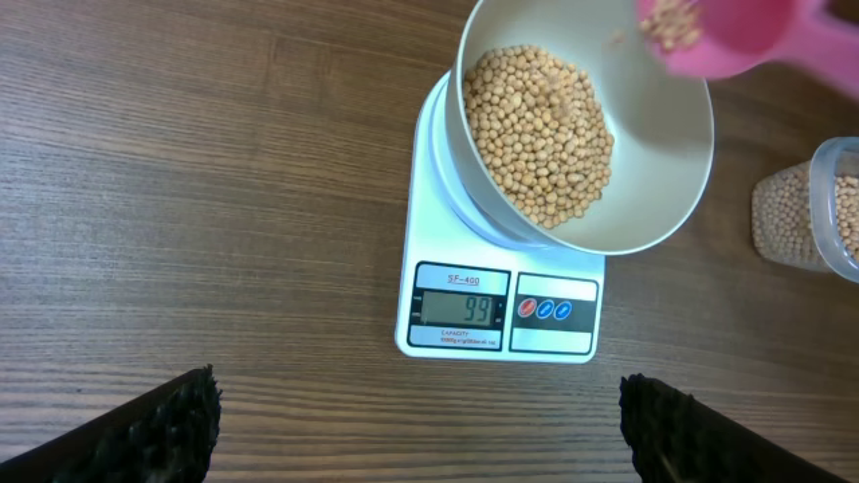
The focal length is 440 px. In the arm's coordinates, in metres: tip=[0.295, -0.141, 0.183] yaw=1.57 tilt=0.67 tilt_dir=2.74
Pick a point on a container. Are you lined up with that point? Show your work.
Container: pixel (807, 196)
Spot straight below the gripper: (340, 338)
Gap right in the image ~ 0.357 m
Gap up in the image ~ 0.109 m
Image right, in the arm's axes = (cos(yaw), sin(yaw)) = (cos(1.57), sin(1.57)) = (0.001, 1.000)
Image up, in the arm's axes = (-sin(yaw), cos(yaw)) = (-1.000, 0.001)
Move = gap right * image right + gap up * image up = 0.357 * (0.001, 1.000) + 0.109 * (-1.000, 0.001) = (-0.109, 0.357) m
Target = tip + move = (0.295, -0.141) + (-0.109, 0.357) = (0.186, 0.216) m
Length of the move = sqrt((-0.109)**2 + 0.357**2) = 0.373 m
Lined up (within 0.02 m)? 0.373 >= 0.02, so no
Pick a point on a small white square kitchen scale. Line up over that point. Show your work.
Small white square kitchen scale: pixel (499, 293)
Spot straight below the gripper: (340, 338)
Gap right in the image ~ 0.104 m
Gap up in the image ~ 0.030 m
Image right, in the arm's axes = (cos(yaw), sin(yaw)) = (cos(1.57), sin(1.57)) = (0.001, 1.000)
Image up, in the arm's axes = (-sin(yaw), cos(yaw)) = (-1.000, 0.001)
Move = gap right * image right + gap up * image up = 0.104 * (0.001, 1.000) + 0.030 * (-1.000, 0.001) = (-0.030, 0.104) m
Target = tip + move = (0.295, -0.141) + (-0.030, 0.104) = (0.265, -0.037) m
Length of the move = sqrt((-0.030)**2 + 0.104**2) = 0.108 m
Lined up already (within 0.02 m)? 0.108 >= 0.02, so no
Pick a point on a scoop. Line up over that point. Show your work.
Scoop: pixel (759, 31)
Spot straight below the gripper: (340, 338)
Gap right in the image ~ 0.153 m
Gap up in the image ~ 0.135 m
Image right, in the arm's axes = (cos(yaw), sin(yaw)) = (cos(1.57), sin(1.57)) = (0.001, 1.000)
Image up, in the arm's axes = (-sin(yaw), cos(yaw)) = (-1.000, 0.001)
Move = gap right * image right + gap up * image up = 0.153 * (0.001, 1.000) + 0.135 * (-1.000, 0.001) = (-0.135, 0.153) m
Target = tip + move = (0.295, -0.141) + (-0.135, 0.153) = (0.160, 0.012) m
Length of the move = sqrt((-0.135)**2 + 0.153**2) = 0.204 m
Lined up already (within 0.02 m)? 0.204 >= 0.02, so no
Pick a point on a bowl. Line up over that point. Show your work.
Bowl: pixel (658, 109)
Spot straight below the gripper: (340, 338)
Gap right in the image ~ 0.194 m
Gap up in the image ~ 0.150 m
Image right, in the arm's axes = (cos(yaw), sin(yaw)) = (cos(1.57), sin(1.57)) = (0.001, 1.000)
Image up, in the arm's axes = (-sin(yaw), cos(yaw)) = (-1.000, 0.001)
Move = gap right * image right + gap up * image up = 0.194 * (0.001, 1.000) + 0.150 * (-1.000, 0.001) = (-0.150, 0.194) m
Target = tip + move = (0.295, -0.141) + (-0.150, 0.194) = (0.145, 0.053) m
Length of the move = sqrt((-0.150)**2 + 0.194**2) = 0.245 m
Lined up already (within 0.02 m)? 0.245 >= 0.02, so no
